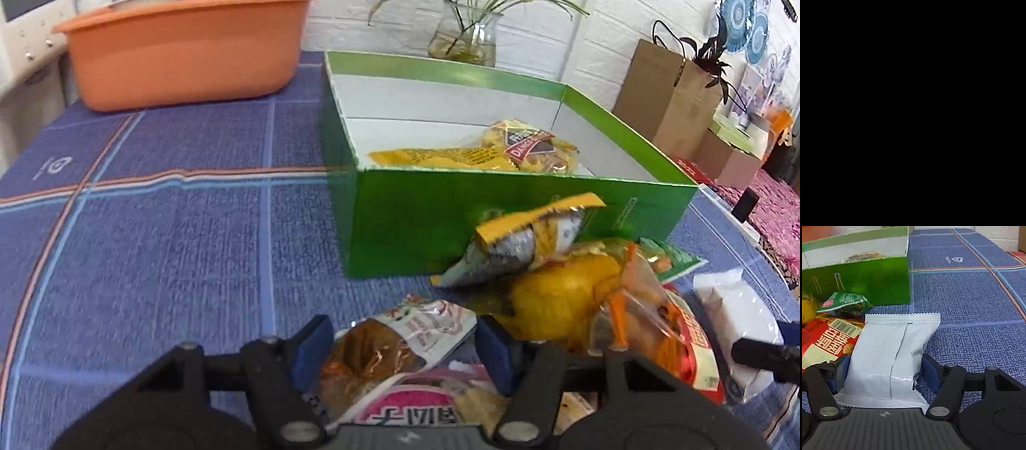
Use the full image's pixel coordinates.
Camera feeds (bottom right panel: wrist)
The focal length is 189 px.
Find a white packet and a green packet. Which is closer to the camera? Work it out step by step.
White packet: at (892, 346), depth ≈ 13.1 cm
Green packet: at (846, 303), depth ≈ 20.2 cm
Compare the depths: 13.1 < 20.2
Closer: white packet
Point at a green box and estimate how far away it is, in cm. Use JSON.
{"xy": [844, 280], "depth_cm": 24.5}
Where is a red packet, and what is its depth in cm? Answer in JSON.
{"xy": [820, 345], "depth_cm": 18.2}
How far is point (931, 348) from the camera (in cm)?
18.6
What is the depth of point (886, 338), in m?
0.136
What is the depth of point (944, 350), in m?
0.180
